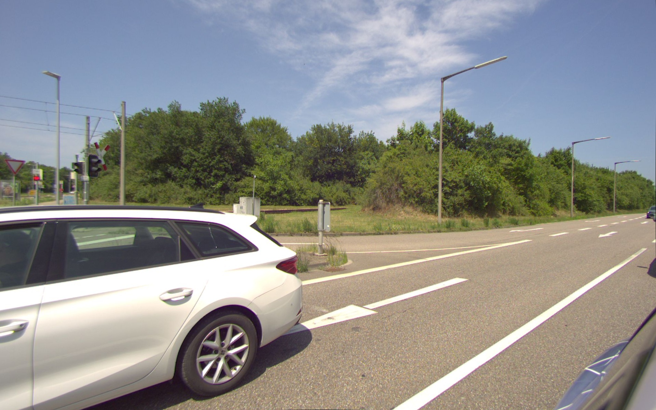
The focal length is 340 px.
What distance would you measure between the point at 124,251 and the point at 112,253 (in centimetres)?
10

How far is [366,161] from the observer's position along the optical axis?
2247 inches

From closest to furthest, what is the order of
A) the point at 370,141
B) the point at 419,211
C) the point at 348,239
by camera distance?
the point at 348,239
the point at 419,211
the point at 370,141

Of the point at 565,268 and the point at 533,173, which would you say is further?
the point at 533,173

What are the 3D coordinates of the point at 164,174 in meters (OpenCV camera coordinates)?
(-19.40, -3.18, 41.34)

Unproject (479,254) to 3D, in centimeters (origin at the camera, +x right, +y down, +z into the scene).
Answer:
(462, 153, 1005)

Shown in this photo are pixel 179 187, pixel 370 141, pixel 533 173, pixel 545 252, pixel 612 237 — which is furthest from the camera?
pixel 370 141

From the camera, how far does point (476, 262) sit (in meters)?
8.59

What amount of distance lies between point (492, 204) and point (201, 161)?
3174 centimetres

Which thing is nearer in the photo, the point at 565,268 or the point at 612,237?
the point at 565,268

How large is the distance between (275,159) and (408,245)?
3972 cm

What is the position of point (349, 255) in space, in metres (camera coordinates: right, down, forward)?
(0.76, 1.50, 9.77)

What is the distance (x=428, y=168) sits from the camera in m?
26.7

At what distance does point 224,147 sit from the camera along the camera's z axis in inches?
1693

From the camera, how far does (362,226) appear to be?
1805cm

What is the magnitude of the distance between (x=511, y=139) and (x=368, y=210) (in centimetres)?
2124

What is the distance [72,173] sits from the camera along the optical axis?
19248 millimetres

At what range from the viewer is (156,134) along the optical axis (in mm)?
43986

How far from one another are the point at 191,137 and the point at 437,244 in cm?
3848

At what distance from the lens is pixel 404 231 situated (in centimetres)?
1732

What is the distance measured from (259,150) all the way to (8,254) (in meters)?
46.7

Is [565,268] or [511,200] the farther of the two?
[511,200]

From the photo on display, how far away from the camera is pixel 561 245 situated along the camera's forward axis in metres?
12.2
